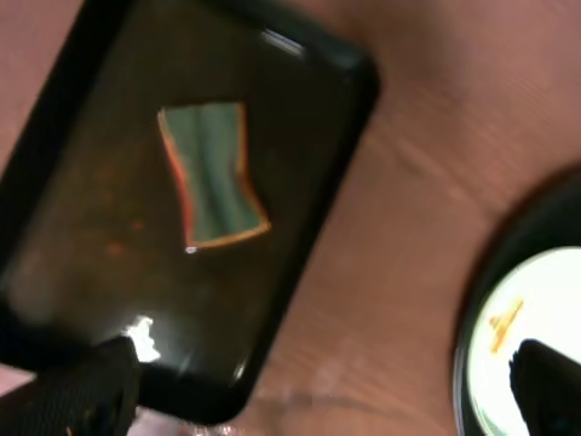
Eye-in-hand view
Tell me the distance from the viewpoint to the sponge near column 212, row 173. (Unit: inches) Round it.
10 inches.
Find the depth of the surface at column 553, row 264. (Unit: inches) Round it.
12 inches.
At what distance from the camera does the surface at column 344, row 308 appear (inches)? Round it.
12 inches.
how far the surface at column 553, row 264 from the sponge near column 212, row 173
(Unit: inches) Round it.
11 inches.
Can you measure the surface at column 223, row 373 to the surface at column 370, row 122 (inches)? Round it.
9 inches.
distance camera the surface at column 370, row 122
(Unit: inches) Round it.
12 inches.
How far into the scene is the surface at column 248, row 182, counting from the camera (inches)? Round it.
11 inches.
